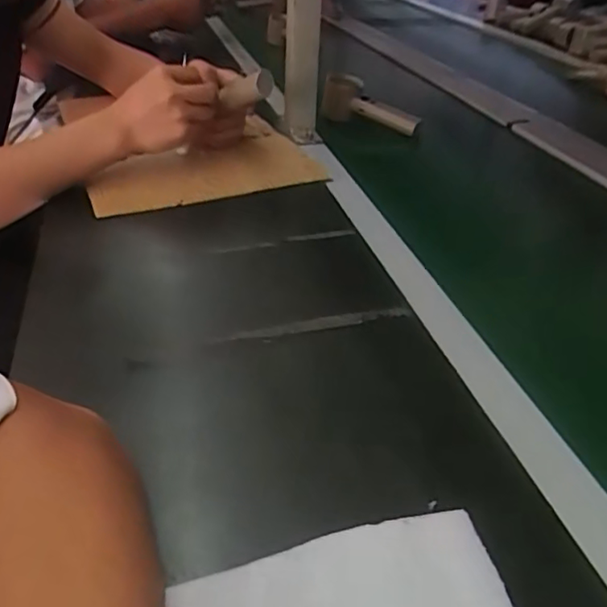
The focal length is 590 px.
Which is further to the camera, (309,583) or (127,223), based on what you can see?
(127,223)

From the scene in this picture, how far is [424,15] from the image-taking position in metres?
2.348

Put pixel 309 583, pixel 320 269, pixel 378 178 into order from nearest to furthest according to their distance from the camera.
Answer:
1. pixel 309 583
2. pixel 320 269
3. pixel 378 178

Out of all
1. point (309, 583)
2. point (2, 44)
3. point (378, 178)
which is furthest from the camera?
point (378, 178)

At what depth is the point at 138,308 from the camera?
530 millimetres

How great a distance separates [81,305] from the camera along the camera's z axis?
51.9cm

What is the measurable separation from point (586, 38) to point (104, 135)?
1255 mm

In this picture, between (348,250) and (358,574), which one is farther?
(348,250)

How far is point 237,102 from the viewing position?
0.703m

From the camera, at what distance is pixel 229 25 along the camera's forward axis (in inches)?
54.44

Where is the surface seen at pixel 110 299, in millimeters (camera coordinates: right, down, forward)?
(-172, -4, 526)

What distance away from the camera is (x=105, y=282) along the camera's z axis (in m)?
0.540

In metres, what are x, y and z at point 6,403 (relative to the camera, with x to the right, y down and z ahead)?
(-0.125, 0.042, 0.247)

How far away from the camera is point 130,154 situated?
67.9 cm

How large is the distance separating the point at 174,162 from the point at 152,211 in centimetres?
9.5

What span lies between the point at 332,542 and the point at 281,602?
0.124 ft

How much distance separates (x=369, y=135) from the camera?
0.882m

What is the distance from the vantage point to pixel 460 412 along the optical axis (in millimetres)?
392

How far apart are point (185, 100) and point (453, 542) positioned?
0.535 meters

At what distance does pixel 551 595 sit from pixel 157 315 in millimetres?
372

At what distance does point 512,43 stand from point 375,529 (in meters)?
1.640

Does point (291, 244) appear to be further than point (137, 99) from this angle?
No

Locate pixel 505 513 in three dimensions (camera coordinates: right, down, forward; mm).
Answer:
(113, 118, 332)
